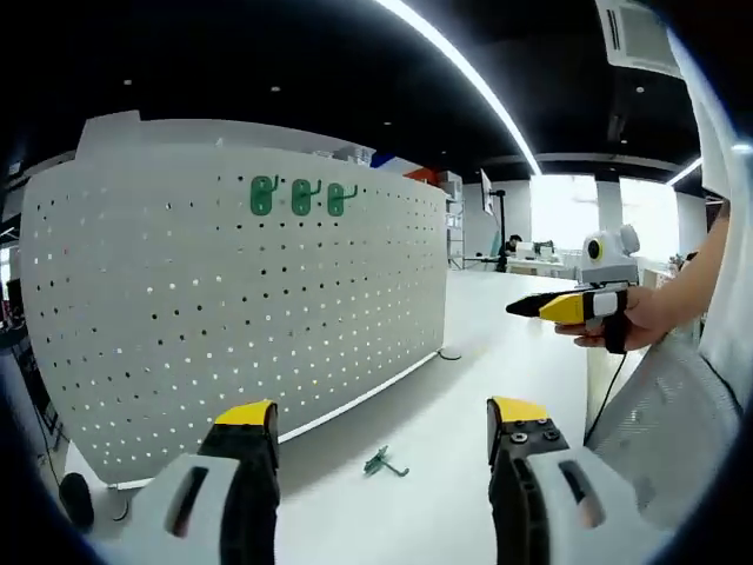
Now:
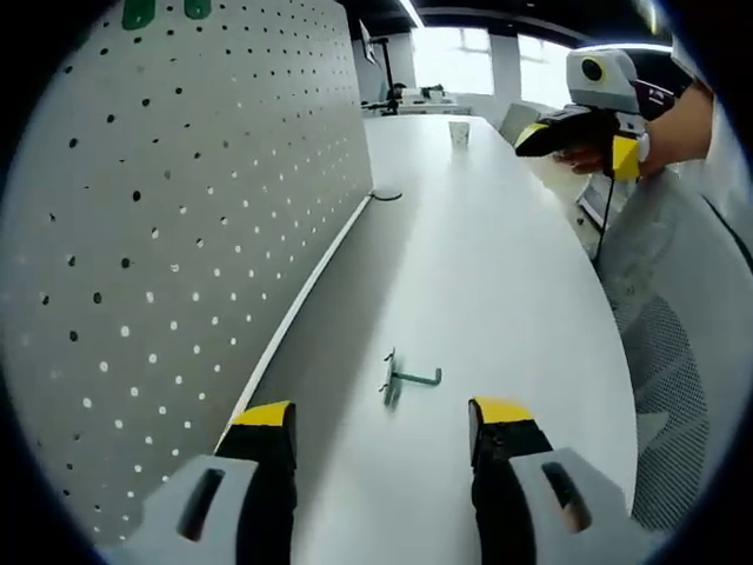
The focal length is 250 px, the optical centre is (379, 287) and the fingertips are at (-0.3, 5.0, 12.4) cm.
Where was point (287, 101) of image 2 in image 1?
[379, 263]
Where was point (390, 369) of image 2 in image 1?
[379, 455]
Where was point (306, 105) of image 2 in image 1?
[395, 266]
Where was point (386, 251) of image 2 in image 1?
[424, 396]
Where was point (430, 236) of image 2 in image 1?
[460, 393]
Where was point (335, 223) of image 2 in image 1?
[396, 367]
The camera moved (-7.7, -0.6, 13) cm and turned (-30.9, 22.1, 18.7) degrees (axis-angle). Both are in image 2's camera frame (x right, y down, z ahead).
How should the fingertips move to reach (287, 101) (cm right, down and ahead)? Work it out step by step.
Match in image 1: (379, 263)
Lens distortion: too large to triangulate
Depth by eye: about 17.6 cm
Right of the camera: about -8.7 cm
Down from the camera: about -17.6 cm
From the fingertips = (right, down, depth) - fingertips = (-8.7, -17.6, 17.6) - (-0.3, 5.0, 12.4) = (-8.4, -22.6, 5.2) cm
Between the fingers? no
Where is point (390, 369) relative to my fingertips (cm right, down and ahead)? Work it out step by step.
Match in image 1: (379, 455)
Lens distortion: too large to triangulate
Depth by eye: about 17.1 cm
Right of the camera: about 0.8 cm
Down from the camera: about 5.9 cm
From the fingertips = (right, down, depth) - fingertips = (0.8, 5.9, 17.1) - (-0.3, 5.0, 12.4) = (1.1, 0.9, 4.7) cm
Between the fingers? no
